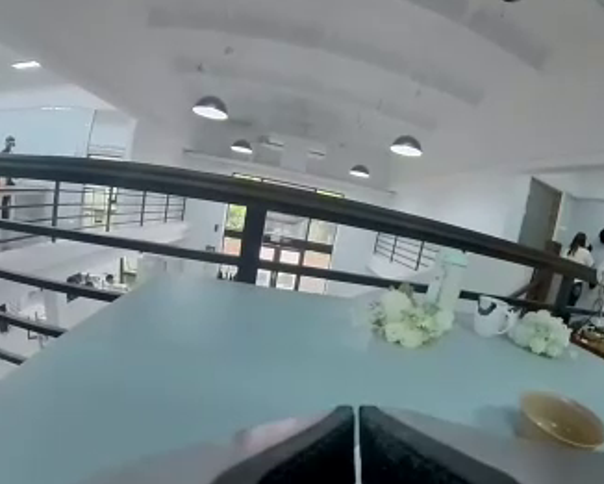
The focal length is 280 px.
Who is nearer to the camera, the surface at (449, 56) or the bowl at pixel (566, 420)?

Looks like the bowl at pixel (566, 420).

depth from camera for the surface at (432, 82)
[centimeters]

I'd estimate 382.0 centimeters.

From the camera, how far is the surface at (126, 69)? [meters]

Maybe 3.829 meters.

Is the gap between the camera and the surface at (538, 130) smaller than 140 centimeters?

no

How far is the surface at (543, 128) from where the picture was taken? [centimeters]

Close to 263.3 centimeters.

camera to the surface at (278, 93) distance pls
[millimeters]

The camera is 5129 millimeters from the surface at (278, 93).

